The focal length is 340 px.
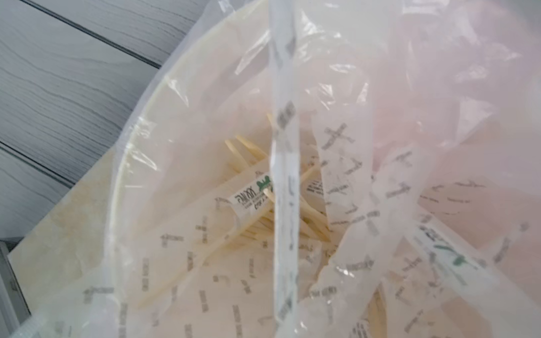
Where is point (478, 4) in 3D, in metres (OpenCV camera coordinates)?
(0.085, -0.063, 0.137)

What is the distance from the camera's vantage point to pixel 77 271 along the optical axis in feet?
1.494

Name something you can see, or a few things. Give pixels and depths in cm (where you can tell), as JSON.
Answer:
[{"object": "sleeve", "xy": [282, 75]}, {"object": "bin", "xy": [118, 188], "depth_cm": 15.2}]

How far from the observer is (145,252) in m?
0.155

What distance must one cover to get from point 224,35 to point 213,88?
0.079ft

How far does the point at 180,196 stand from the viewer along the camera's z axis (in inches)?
6.91

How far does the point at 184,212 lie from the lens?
0.175 meters

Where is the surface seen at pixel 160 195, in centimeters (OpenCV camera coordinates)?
(-5.4, 1.3, 16.7)

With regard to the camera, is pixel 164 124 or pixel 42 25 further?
pixel 42 25

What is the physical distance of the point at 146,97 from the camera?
0.160m

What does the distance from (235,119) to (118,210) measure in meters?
0.074

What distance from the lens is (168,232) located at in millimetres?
166

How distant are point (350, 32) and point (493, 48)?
6.2cm

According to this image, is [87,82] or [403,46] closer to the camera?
[403,46]

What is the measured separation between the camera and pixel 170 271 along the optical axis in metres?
0.160

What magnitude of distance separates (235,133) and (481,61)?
0.404 ft

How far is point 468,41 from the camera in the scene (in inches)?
5.68

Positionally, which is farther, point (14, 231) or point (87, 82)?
point (14, 231)
